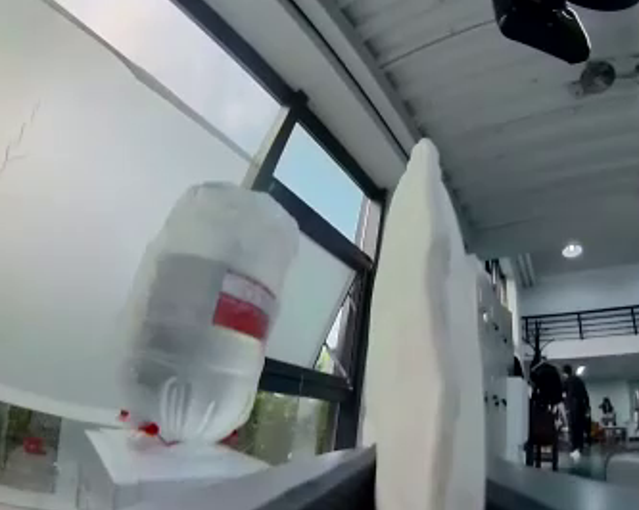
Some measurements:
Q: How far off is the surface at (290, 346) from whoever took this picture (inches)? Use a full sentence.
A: In camera coordinates, the surface at (290, 346) has a depth of 60.6 inches.
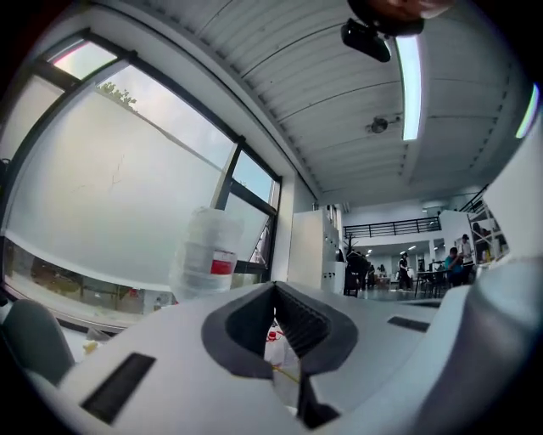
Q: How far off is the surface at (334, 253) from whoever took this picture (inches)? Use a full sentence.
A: In camera coordinates, the surface at (334, 253) has a depth of 70.8 inches.
